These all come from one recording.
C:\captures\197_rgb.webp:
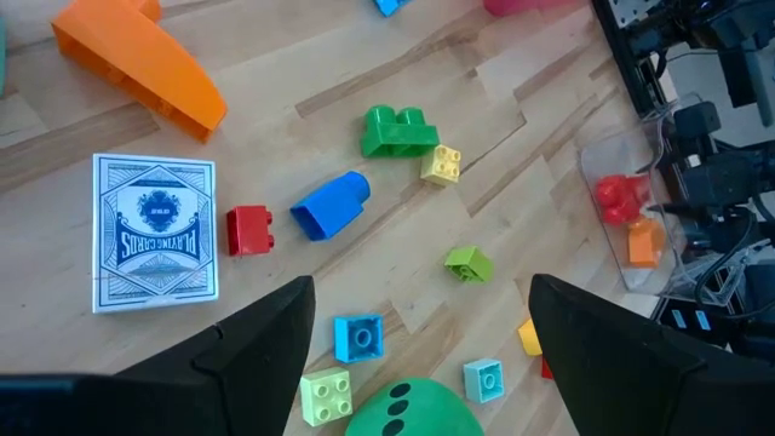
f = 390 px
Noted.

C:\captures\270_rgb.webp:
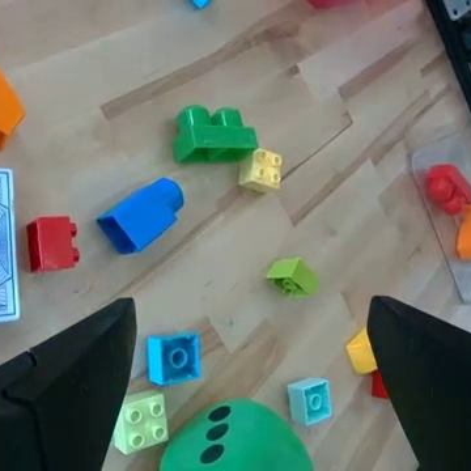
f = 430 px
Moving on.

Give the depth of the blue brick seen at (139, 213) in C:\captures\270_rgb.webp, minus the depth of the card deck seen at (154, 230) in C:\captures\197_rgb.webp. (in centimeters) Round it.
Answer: 5
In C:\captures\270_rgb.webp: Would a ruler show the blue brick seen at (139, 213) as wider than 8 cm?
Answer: no
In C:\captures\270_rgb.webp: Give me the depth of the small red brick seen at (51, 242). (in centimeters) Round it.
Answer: 25
